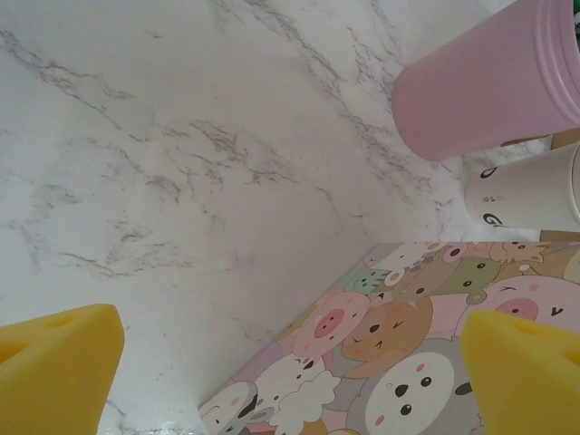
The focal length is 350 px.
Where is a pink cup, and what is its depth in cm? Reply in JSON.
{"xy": [502, 85], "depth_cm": 26.0}
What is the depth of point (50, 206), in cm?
22.1
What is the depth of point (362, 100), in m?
0.338
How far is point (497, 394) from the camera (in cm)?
8.0
